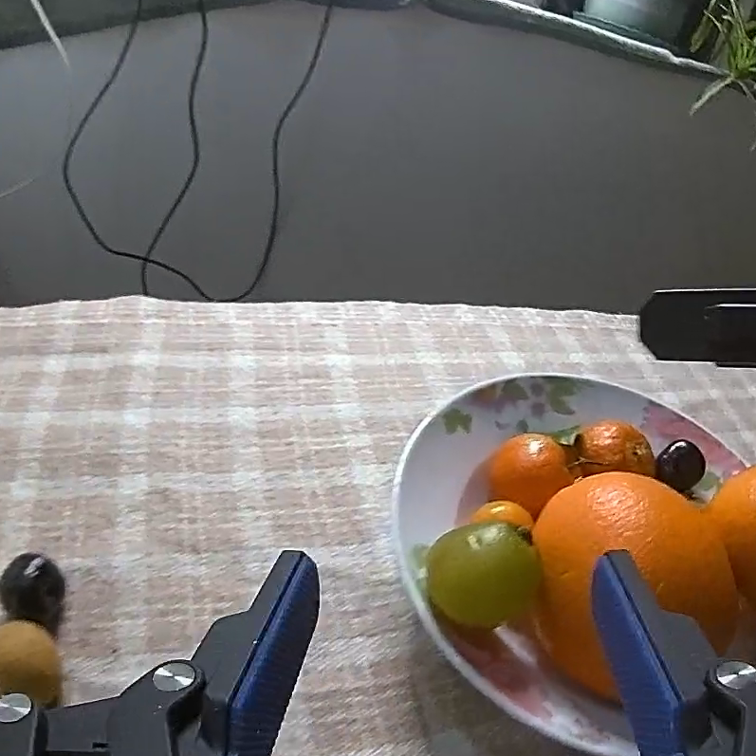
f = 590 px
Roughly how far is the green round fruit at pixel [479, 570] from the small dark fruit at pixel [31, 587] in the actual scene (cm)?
Between the green round fruit at pixel [479, 570] and the small dark fruit at pixel [31, 587], the distance is 14.3 cm.
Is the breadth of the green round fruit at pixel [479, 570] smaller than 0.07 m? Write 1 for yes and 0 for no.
1
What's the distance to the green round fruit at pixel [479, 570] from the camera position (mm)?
The distance from the camera to the green round fruit at pixel [479, 570] is 156 mm.
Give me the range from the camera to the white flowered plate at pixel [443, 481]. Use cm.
Measured from the camera, the white flowered plate at pixel [443, 481] is 21.5 cm away.
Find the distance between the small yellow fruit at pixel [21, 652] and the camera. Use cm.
From where the picture was taken, the small yellow fruit at pixel [21, 652] is about 12.5 cm away.
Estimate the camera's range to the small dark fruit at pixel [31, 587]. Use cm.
From the lens, the small dark fruit at pixel [31, 587] is about 14.4 cm away.
